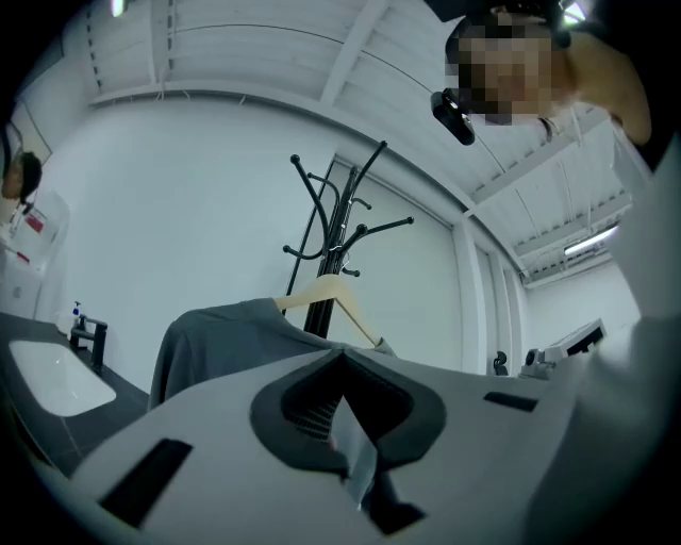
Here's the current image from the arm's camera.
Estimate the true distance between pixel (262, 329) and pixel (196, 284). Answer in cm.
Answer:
65.4 cm
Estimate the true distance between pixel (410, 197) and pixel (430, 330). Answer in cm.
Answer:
128.6 cm
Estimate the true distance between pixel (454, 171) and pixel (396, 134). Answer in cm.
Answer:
77.3 cm
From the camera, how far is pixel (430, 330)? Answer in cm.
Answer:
110.2 cm
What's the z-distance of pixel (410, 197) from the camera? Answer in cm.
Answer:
150.1 cm
